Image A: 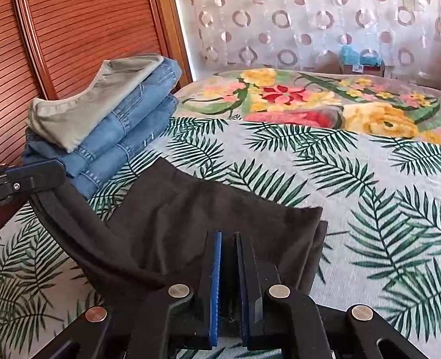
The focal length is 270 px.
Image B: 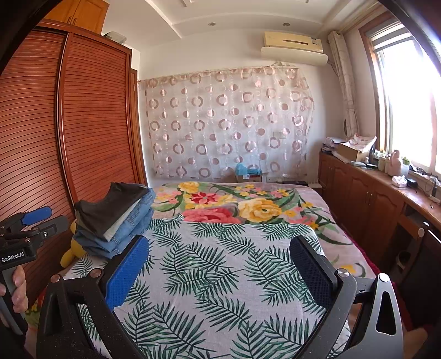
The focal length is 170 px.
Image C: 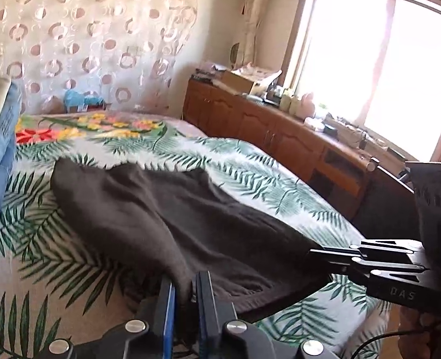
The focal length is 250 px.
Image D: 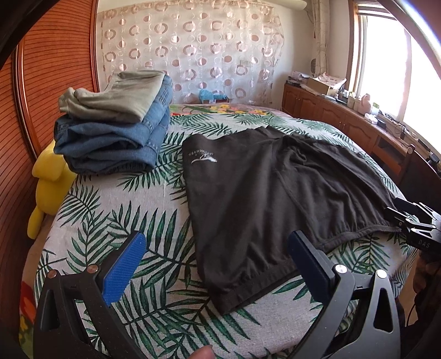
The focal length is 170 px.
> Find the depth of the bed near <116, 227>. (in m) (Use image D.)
0.160 metres
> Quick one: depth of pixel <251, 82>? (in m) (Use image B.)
1.757 metres
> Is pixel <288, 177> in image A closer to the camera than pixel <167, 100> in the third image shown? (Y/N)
Y
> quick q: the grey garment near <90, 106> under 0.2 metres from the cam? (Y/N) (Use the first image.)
N
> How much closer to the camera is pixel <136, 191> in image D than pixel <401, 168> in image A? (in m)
0.076 metres
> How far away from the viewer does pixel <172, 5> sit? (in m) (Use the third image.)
1.738 metres
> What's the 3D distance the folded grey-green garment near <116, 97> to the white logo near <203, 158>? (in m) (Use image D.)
0.155 metres
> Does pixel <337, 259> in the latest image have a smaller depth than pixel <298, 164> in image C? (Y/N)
Y
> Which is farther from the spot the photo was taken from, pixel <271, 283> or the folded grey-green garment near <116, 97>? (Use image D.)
The folded grey-green garment near <116, 97>
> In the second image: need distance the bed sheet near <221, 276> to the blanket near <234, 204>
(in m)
0.853 metres
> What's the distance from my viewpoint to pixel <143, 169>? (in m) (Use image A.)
0.379 metres
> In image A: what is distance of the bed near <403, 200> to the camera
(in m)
0.240 metres
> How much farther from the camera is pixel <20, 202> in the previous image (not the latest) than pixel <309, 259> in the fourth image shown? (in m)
0.140 metres
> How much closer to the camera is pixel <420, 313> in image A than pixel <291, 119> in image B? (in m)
1.681 metres
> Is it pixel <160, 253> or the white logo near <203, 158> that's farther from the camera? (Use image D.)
The white logo near <203, 158>
